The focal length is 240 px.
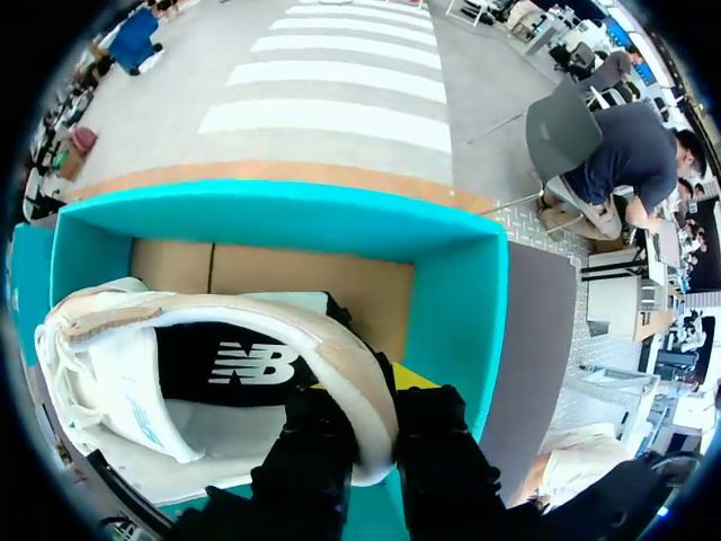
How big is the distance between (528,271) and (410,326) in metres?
0.195

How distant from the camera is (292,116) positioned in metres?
0.997

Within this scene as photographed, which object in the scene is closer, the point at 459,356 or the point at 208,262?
the point at 459,356

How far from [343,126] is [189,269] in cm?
114.6

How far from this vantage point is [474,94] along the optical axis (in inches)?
49.37

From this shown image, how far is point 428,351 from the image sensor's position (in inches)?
7.11

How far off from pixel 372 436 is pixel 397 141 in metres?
1.283

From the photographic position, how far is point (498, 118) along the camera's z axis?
1.273 metres

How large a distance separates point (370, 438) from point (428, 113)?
5.009ft

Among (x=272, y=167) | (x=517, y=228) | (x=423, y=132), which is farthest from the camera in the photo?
(x=517, y=228)

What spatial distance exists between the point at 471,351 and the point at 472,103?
5.902 ft

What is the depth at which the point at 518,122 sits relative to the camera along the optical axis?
1.322m

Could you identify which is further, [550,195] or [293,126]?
[550,195]

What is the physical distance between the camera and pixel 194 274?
0.648 feet

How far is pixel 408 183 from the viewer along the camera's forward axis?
1.077 metres

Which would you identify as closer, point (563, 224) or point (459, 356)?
point (459, 356)

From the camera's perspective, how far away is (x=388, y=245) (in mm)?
170

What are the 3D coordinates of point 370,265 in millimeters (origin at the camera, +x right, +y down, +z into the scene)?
(-6, -12, 232)

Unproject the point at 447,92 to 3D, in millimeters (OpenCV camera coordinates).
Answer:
(488, -1256, 1204)

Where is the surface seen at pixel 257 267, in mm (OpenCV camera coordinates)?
(-116, -9, 212)

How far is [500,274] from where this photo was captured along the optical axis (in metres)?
0.109

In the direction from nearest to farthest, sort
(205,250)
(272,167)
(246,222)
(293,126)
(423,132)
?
(246,222), (205,250), (272,167), (293,126), (423,132)

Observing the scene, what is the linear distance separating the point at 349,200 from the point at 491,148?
1.573 metres
